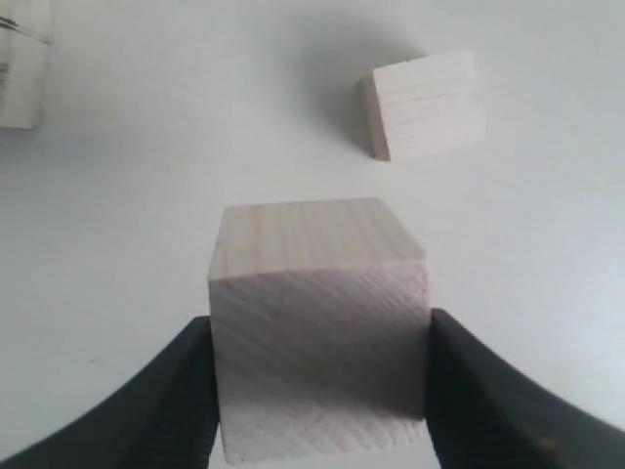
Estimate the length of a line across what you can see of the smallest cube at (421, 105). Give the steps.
Physical size ≈ 3.7 cm
Edges: (412, 60), (431, 155)
Size in the image = √((431 - 412)² + (155 - 60)²) = 97 px
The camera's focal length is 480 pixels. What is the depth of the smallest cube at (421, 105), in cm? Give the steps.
Depth = focal length · physical size / size in the image = 480 · 3.7 / 97 = 18.3 cm
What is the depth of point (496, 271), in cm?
24.6
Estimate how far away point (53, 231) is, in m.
0.236
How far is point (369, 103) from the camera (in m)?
0.216
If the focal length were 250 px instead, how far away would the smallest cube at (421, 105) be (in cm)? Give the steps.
Depth = focal length · physical size / size in the image = 250 · 3.7 / 97 = 9.5 cm
